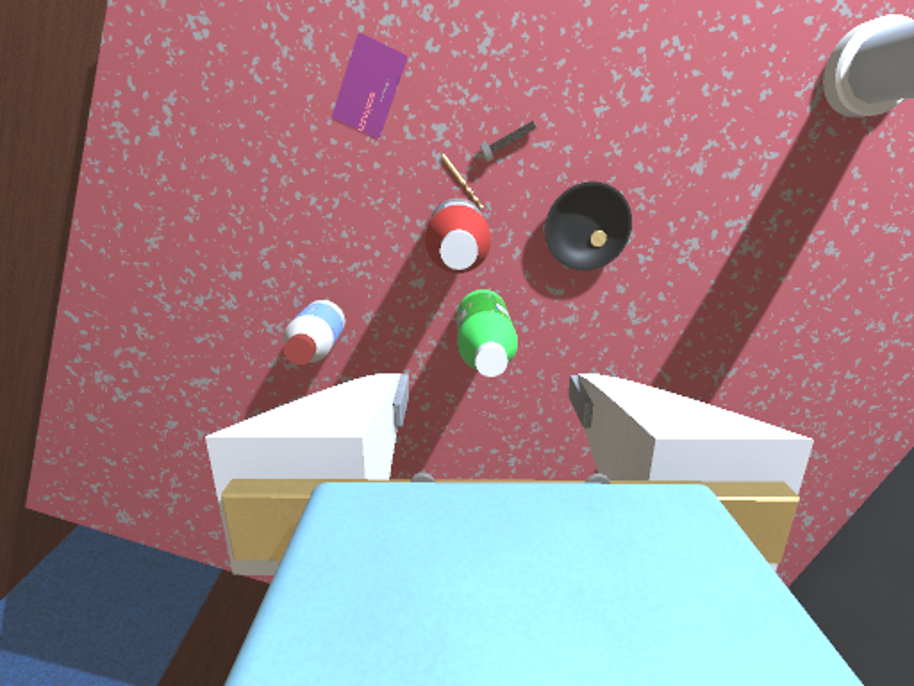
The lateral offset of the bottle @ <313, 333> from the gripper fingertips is 16.4 centimeters left.
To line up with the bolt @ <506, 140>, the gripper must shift right.
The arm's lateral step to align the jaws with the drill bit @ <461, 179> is 0.8 centimeters left.
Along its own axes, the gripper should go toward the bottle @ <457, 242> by 1.1 centimeters left and 1.3 centimeters up.
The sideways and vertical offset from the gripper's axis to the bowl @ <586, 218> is 13.5 centimeters right and 1.4 centimeters up.
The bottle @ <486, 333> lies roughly 30.8 centimeters from the fingertips.
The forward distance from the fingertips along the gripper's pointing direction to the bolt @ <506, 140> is 40.8 centimeters.
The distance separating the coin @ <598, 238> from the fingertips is 44.1 centimeters.
